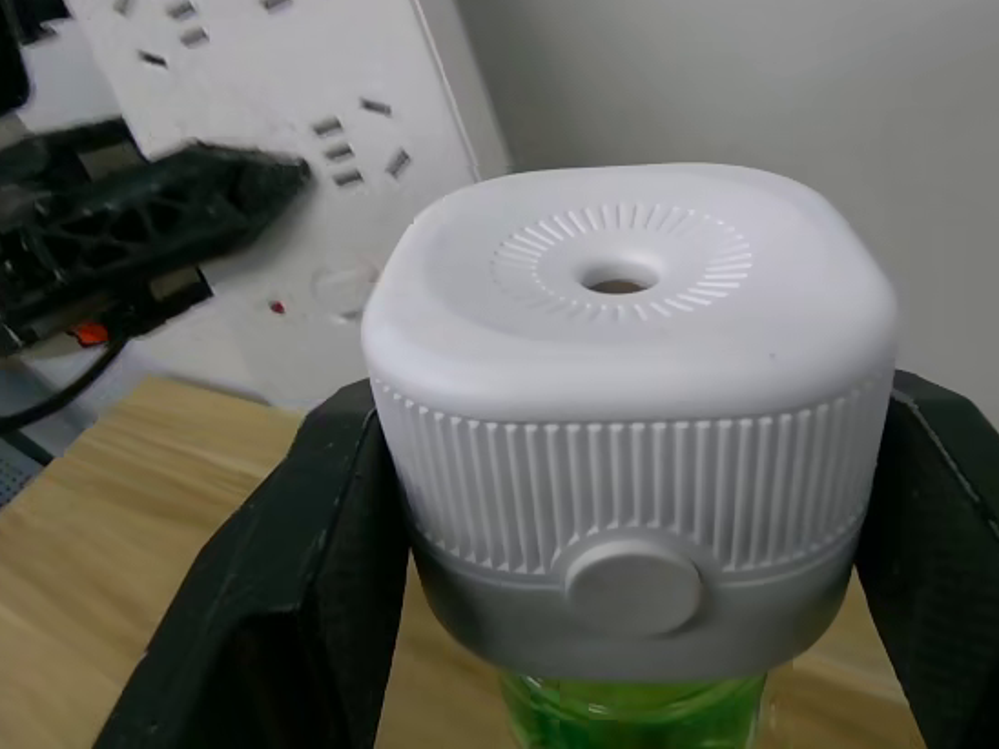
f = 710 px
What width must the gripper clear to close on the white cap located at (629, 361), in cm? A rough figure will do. 5 cm
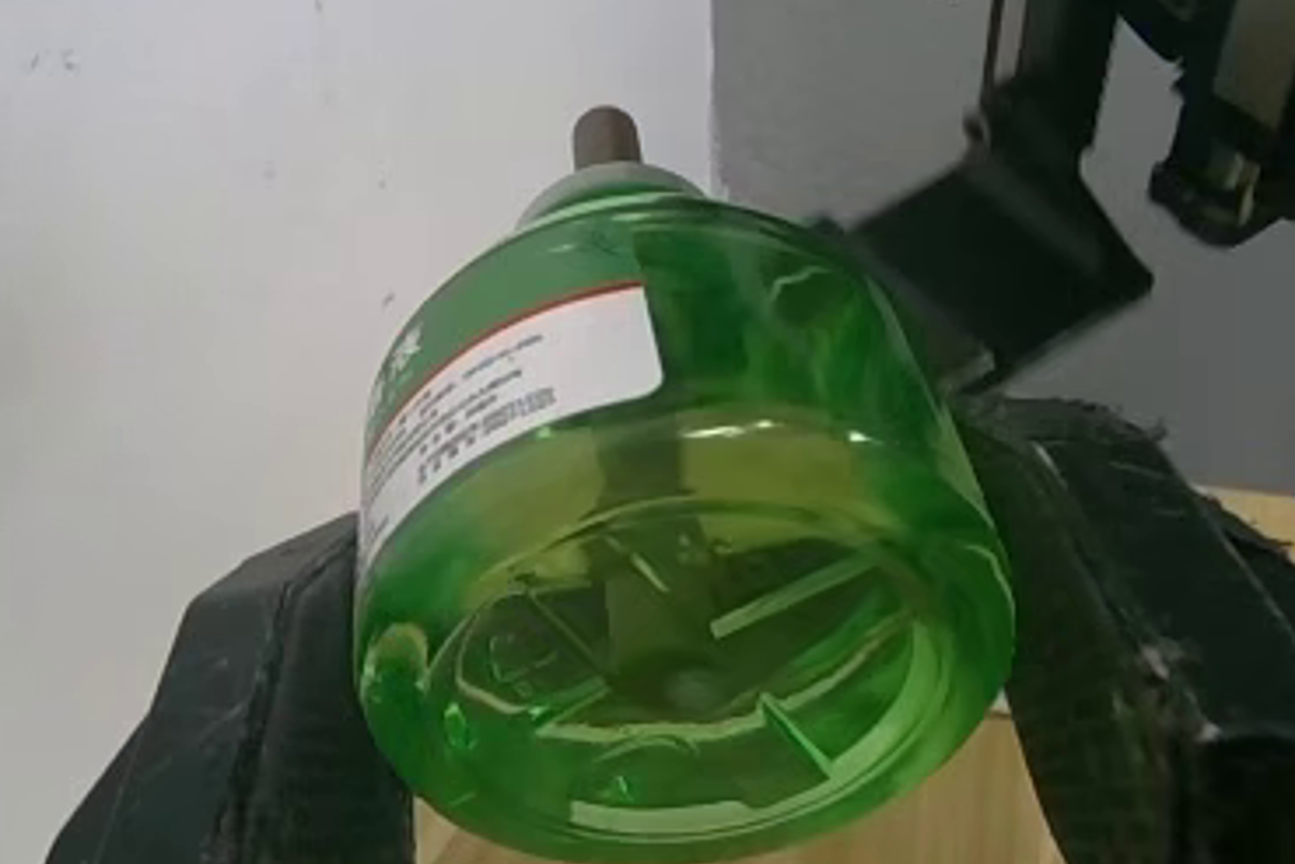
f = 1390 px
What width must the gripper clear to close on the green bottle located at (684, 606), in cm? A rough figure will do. 4 cm
